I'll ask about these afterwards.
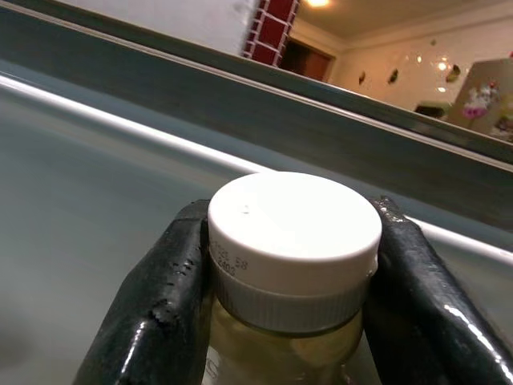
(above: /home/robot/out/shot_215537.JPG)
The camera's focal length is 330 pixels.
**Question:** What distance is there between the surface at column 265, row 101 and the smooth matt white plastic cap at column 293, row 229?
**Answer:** 9.8 centimeters.

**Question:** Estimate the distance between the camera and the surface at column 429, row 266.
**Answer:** 6.2 centimeters.

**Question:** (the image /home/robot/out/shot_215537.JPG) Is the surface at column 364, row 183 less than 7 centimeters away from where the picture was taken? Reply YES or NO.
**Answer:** NO.

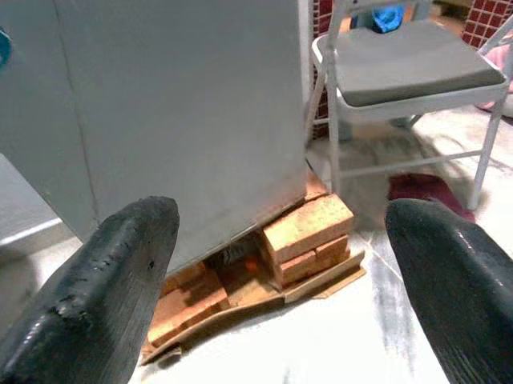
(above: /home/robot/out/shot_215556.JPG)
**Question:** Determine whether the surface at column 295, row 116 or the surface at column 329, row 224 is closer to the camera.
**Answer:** The surface at column 295, row 116.

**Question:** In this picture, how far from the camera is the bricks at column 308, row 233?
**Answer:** 72.4 centimeters.

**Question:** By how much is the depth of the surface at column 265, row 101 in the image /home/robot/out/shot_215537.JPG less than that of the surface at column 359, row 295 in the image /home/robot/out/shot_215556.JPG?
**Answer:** 65.0 centimeters.

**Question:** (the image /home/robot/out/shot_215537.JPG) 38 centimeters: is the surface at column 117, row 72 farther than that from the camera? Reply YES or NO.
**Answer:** NO.

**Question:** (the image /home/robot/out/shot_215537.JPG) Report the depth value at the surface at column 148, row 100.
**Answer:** 15.5 centimeters.

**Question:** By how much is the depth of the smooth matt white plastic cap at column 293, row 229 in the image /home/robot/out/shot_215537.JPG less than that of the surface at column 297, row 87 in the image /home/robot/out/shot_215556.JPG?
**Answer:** 46.6 centimeters.

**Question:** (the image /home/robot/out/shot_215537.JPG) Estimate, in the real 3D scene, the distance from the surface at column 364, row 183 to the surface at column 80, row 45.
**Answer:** 15.3 centimeters.

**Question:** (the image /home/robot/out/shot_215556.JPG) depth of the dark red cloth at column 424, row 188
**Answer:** 100.1 centimeters.

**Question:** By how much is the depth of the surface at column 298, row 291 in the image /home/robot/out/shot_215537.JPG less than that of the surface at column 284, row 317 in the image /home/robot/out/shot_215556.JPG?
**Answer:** 71.8 centimeters.

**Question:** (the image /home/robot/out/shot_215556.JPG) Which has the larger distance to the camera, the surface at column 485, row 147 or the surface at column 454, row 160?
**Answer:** The surface at column 454, row 160.

